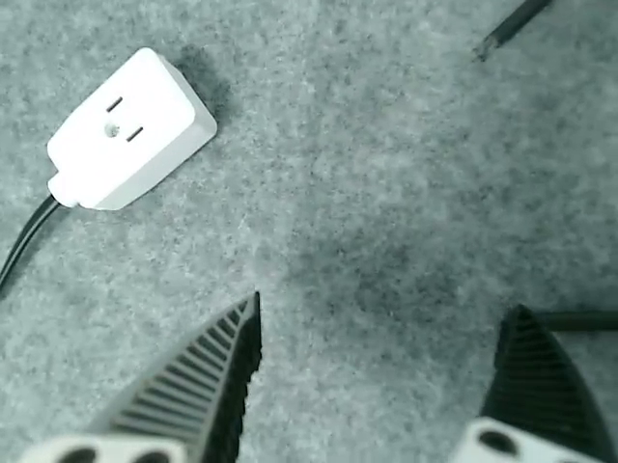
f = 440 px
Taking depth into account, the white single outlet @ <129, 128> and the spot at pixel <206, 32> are 3.6 centimeters apart.
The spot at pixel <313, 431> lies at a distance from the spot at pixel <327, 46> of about 10.6 centimeters.
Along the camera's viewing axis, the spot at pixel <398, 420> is 11.9 centimeters out.
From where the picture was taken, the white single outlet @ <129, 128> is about 10.9 centimeters away.
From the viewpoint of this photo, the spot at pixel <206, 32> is 12.3 centimeters away.
